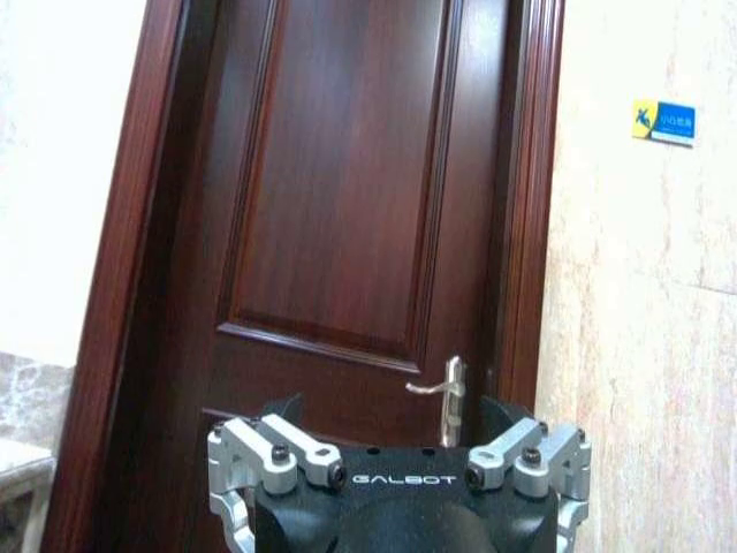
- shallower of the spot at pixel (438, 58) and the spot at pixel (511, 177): the spot at pixel (511, 177)
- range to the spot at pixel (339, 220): 786 mm
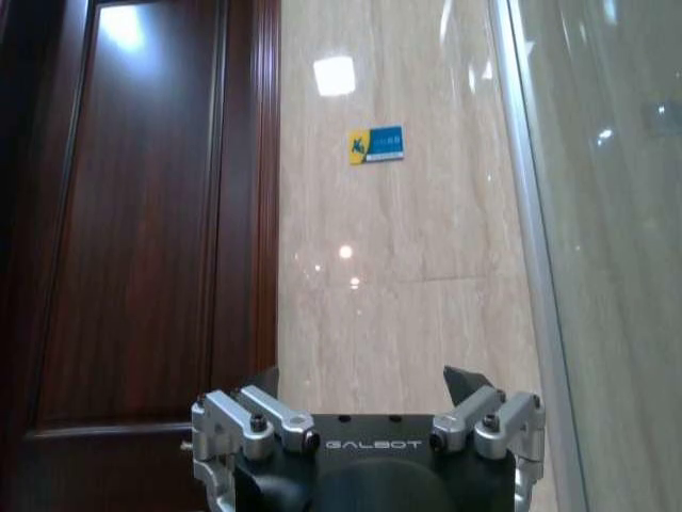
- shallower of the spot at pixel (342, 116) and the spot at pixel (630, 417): the spot at pixel (630, 417)
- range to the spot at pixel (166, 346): 784 mm
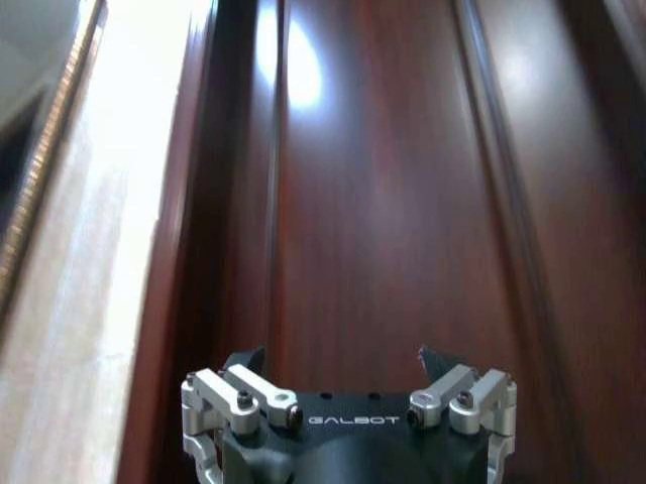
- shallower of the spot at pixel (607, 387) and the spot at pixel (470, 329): the spot at pixel (607, 387)
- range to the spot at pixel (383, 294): 497 mm
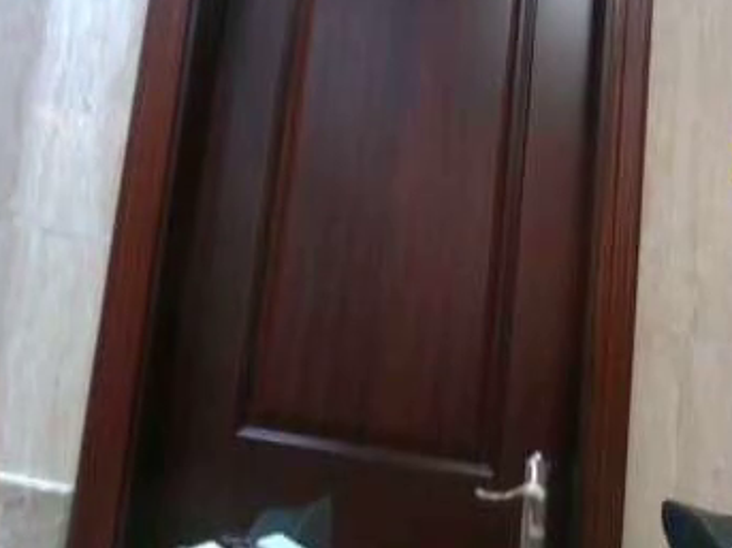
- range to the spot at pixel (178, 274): 1166 mm
